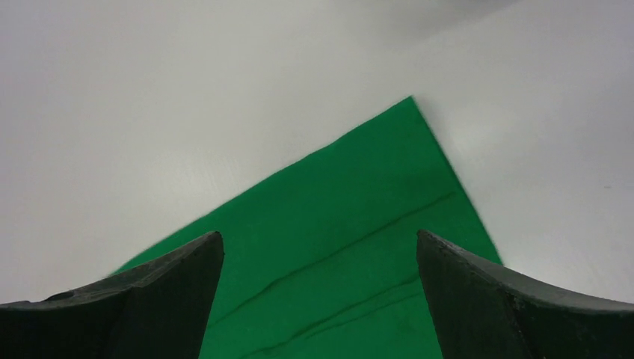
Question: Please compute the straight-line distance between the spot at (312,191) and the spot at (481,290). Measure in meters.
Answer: 0.207 m.

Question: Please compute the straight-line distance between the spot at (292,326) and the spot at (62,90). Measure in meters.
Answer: 0.365 m.

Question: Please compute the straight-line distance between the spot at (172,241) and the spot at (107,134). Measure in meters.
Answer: 0.141 m.

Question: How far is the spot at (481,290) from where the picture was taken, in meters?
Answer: 0.087 m.

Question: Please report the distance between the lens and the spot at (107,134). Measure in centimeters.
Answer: 34.8 cm.

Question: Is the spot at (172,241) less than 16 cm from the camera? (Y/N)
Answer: N.

